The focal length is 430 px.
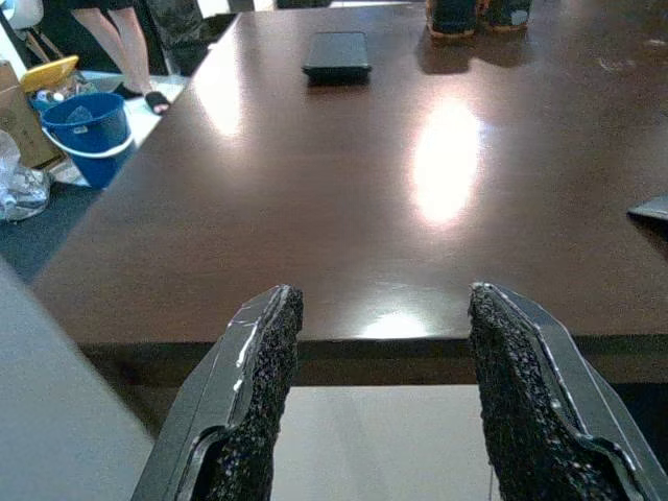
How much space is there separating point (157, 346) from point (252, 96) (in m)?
0.299

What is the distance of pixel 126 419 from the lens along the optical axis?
20.8 cm

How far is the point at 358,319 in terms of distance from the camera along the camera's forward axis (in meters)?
0.204

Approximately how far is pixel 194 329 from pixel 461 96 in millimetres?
322

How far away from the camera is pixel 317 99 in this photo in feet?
1.330

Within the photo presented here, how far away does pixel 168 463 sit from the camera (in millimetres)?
62

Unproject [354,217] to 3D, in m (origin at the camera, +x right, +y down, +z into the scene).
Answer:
(0.015, -0.022, 0.264)

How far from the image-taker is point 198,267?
0.238 meters

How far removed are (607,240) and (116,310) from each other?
0.268 metres

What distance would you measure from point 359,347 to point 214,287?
8.4cm

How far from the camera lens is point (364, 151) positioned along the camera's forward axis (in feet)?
1.062

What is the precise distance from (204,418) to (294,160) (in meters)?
0.272

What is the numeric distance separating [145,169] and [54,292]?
0.420ft

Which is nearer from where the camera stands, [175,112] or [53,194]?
[175,112]

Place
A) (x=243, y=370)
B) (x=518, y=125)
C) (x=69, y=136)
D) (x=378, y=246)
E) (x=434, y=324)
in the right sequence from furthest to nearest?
1. (x=69, y=136)
2. (x=518, y=125)
3. (x=378, y=246)
4. (x=434, y=324)
5. (x=243, y=370)

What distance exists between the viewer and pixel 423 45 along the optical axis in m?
0.498

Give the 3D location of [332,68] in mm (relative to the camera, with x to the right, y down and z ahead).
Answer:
(2, -189, 429)

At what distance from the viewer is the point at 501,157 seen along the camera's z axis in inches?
12.05

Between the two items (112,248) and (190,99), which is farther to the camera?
(190,99)

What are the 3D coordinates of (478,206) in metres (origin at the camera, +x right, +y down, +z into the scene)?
(0.093, -0.030, 0.265)

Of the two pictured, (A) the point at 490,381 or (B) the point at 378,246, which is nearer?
(A) the point at 490,381

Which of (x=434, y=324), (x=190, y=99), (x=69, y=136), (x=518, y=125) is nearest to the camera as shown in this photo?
(x=434, y=324)

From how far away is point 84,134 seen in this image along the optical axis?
1409 mm
